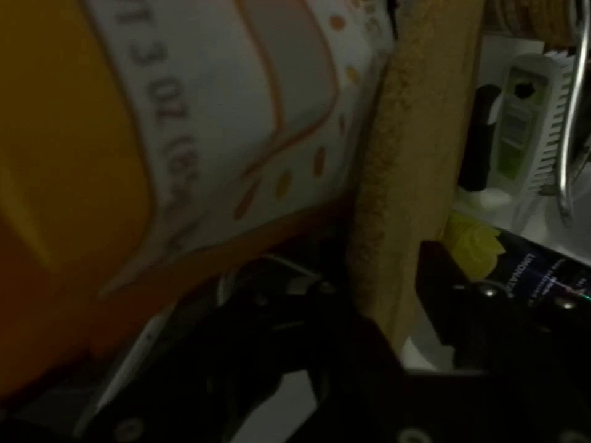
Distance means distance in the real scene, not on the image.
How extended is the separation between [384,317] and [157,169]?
12.2 cm

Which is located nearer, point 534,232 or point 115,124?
point 115,124

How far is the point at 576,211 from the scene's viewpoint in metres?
0.452

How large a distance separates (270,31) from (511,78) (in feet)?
0.769

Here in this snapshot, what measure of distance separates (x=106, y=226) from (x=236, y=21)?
0.131 feet

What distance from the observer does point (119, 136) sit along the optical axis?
59mm

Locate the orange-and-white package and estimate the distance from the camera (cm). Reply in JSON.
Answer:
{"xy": [247, 123], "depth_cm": 7.7}

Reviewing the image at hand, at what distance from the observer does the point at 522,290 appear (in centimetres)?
25.4

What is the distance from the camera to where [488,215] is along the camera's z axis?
12.31 inches

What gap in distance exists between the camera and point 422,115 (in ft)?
0.473

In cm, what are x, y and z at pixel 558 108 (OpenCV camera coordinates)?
(15.9, -6.9, 27.3)

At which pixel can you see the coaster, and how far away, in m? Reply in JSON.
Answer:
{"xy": [413, 166], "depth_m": 0.151}

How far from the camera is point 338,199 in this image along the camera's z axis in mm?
139

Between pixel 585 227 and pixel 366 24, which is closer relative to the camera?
pixel 366 24

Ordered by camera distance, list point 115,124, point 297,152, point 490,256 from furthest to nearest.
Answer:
point 490,256 → point 297,152 → point 115,124

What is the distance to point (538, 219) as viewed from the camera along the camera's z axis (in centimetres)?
42.5

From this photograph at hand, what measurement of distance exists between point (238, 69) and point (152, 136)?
0.021 meters

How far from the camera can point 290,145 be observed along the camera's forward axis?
96 mm

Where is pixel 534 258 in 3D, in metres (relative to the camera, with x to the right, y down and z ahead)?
(0.138, 0.021, 0.261)
